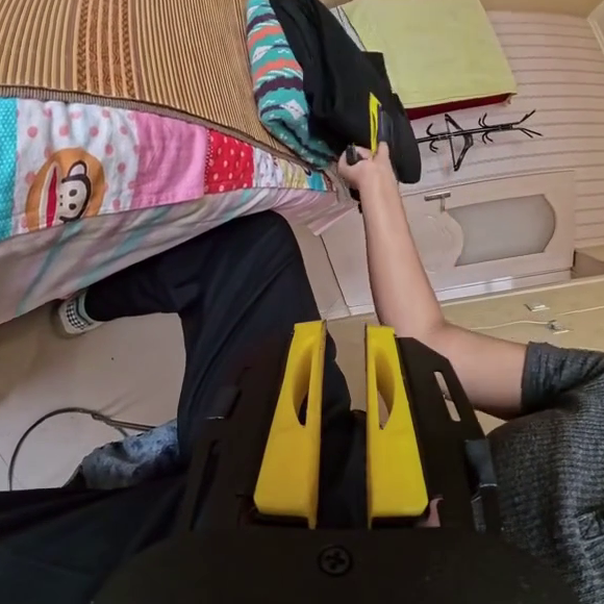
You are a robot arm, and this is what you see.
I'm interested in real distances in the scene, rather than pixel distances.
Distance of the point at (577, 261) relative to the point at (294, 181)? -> 265.6 cm
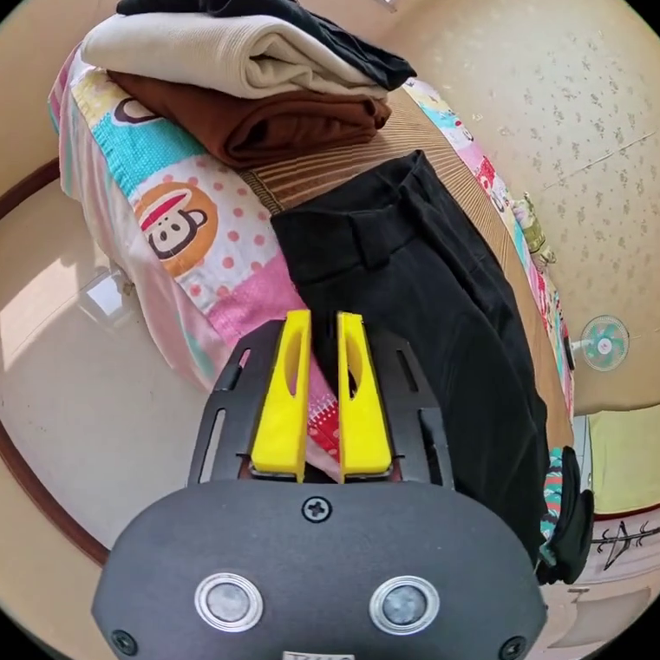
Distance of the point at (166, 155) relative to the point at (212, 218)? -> 7.3 cm
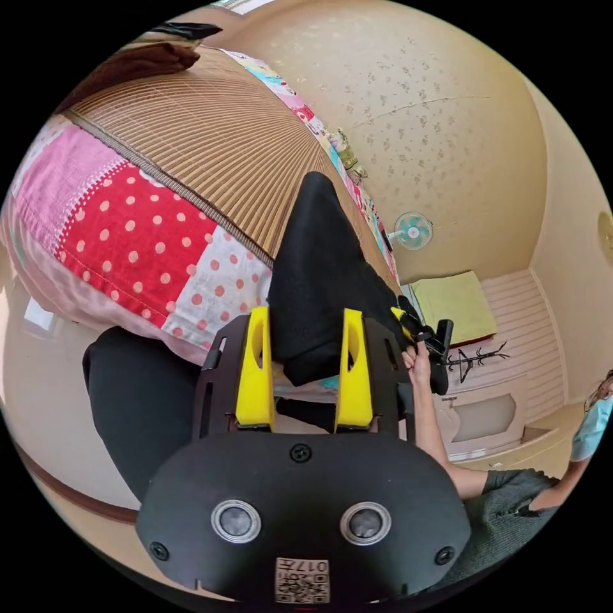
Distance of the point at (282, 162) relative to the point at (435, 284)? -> 236.4 cm
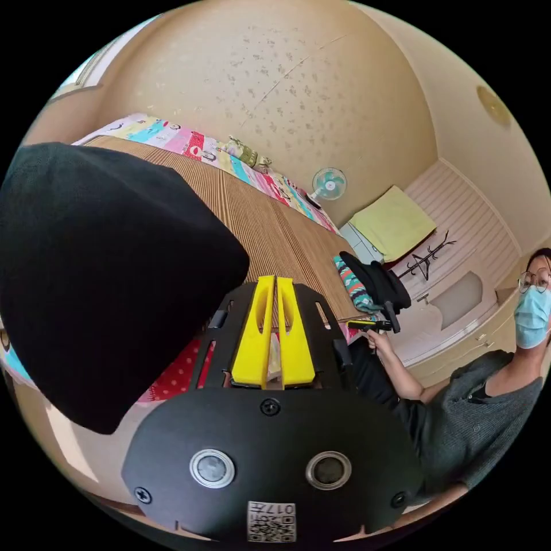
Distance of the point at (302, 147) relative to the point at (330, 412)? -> 174.4 cm
